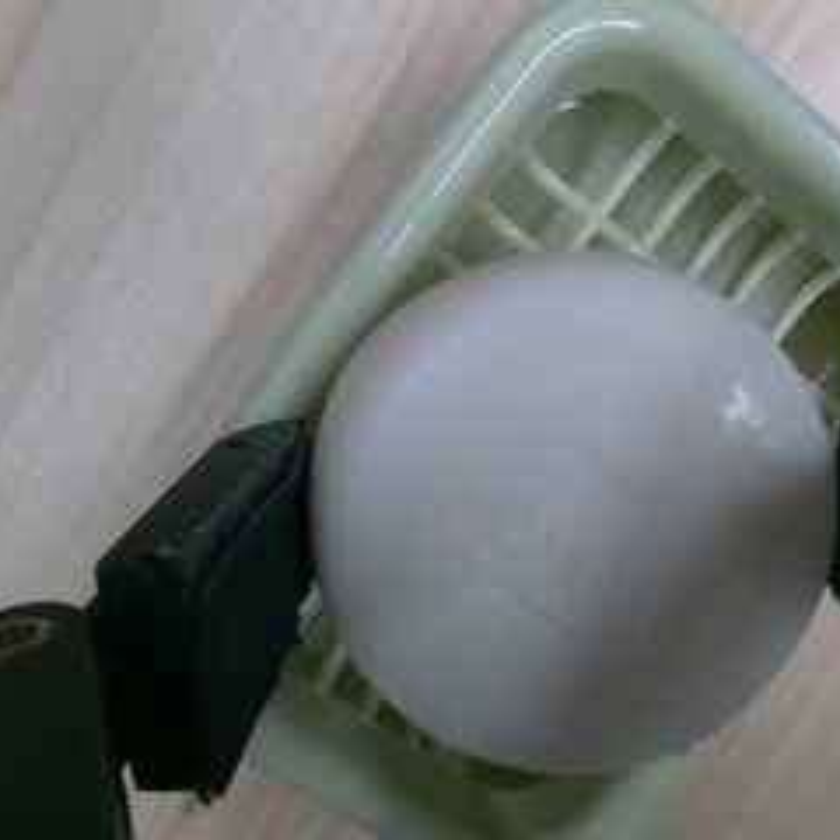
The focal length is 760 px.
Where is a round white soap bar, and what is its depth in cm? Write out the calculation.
Position in the image: (572, 463)
Edge pixels: (313, 512), (834, 512)
Apparent size = 834 - 313 = 521 px
Real size ~ 5.5 cm
Depth = focal length * real size / apparent size = 760 * 5.5 / 521 = 8.0 cm
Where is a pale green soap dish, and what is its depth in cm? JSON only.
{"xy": [631, 145], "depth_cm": 11.9}
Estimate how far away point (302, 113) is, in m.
0.126
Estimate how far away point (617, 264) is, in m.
0.078
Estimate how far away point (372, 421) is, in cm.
7.7
